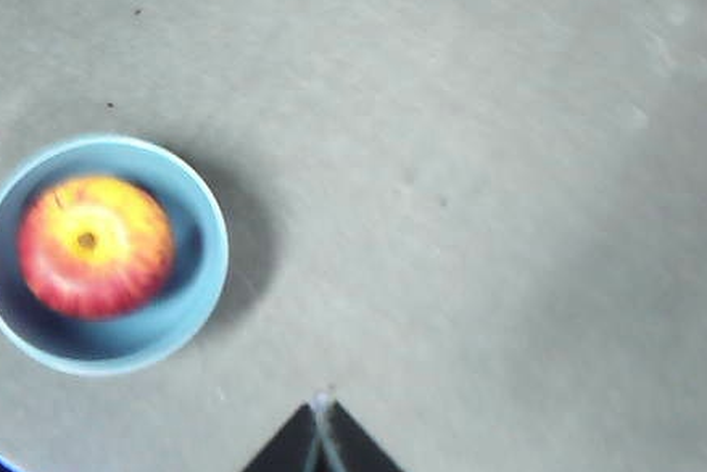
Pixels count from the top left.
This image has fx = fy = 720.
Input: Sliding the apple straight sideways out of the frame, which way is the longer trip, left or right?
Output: Right
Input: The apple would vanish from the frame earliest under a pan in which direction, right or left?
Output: Right
